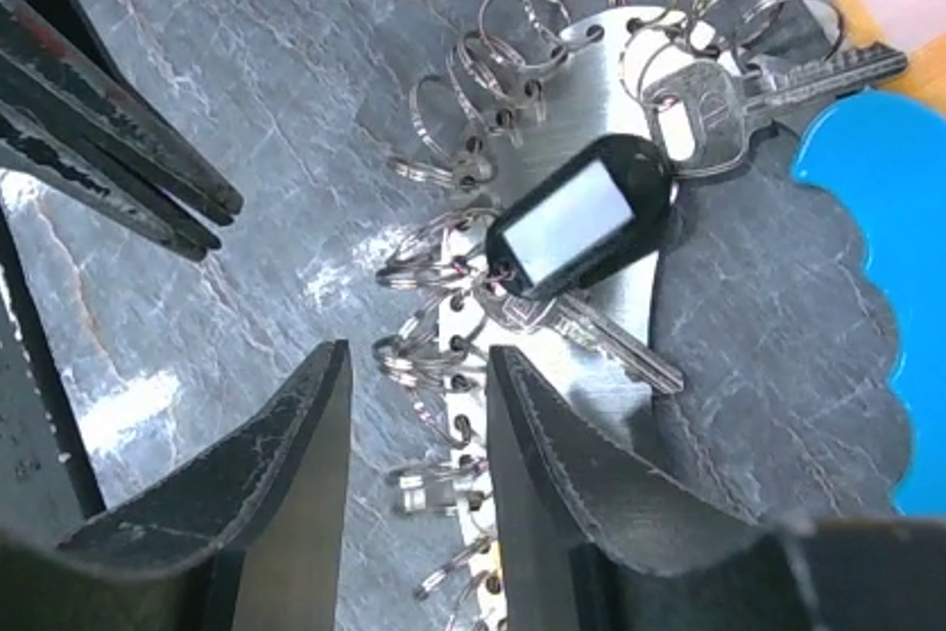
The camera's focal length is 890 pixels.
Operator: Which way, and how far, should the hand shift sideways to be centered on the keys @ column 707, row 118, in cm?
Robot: Best guess: 6.3cm to the right.
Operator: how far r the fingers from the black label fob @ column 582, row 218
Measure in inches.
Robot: 2.4in in a straight line.
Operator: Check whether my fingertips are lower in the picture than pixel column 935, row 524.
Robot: No.
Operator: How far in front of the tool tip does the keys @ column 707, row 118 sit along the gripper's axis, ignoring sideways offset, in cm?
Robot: 6.5cm ahead.
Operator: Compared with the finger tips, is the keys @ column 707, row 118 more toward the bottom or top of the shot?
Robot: The keys @ column 707, row 118 is closer to the top edge than the finger tips.
